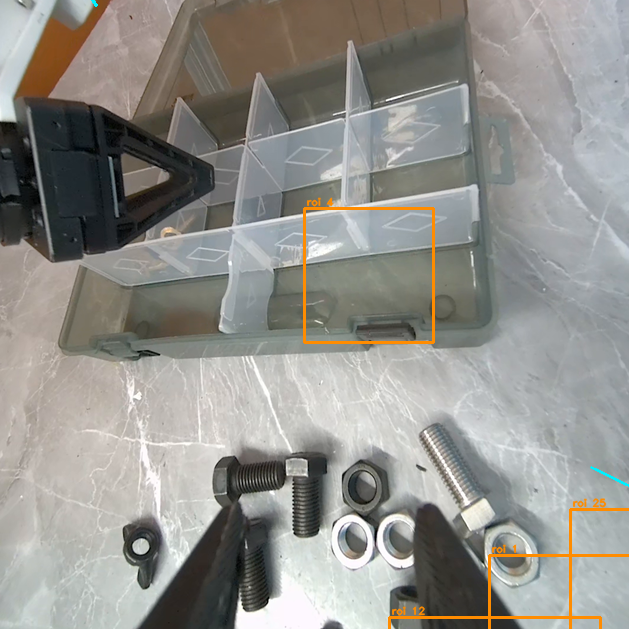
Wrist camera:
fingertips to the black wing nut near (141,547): 23.7 centimeters
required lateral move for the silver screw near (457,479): right
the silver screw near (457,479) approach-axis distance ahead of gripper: 7.7 centimeters
